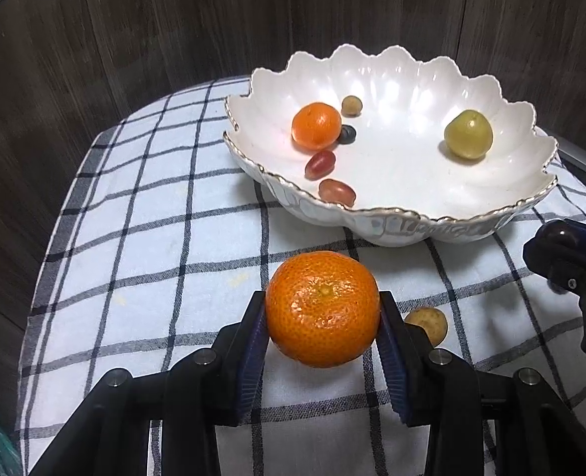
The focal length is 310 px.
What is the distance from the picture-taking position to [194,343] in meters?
0.177

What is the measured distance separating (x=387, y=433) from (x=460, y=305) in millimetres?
95

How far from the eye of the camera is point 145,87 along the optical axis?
42.8 centimetres

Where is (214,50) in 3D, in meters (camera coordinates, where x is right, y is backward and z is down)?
(-0.156, -0.491, -0.350)

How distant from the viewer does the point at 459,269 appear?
7.63 inches

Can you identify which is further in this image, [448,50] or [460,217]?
[448,50]

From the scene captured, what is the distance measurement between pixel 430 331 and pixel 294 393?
81mm

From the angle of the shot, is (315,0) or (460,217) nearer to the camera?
(460,217)

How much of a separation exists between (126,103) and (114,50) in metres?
0.095

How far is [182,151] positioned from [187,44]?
0.289 meters

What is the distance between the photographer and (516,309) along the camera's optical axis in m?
0.166

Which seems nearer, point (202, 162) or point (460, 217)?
point (460, 217)

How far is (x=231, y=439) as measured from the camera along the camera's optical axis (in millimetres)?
139

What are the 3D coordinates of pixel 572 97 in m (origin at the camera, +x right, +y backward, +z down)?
(0.457, -0.307, -0.227)

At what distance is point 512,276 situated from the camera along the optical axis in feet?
0.597

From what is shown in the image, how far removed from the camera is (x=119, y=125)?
35.6 centimetres

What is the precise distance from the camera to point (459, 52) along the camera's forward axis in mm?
408
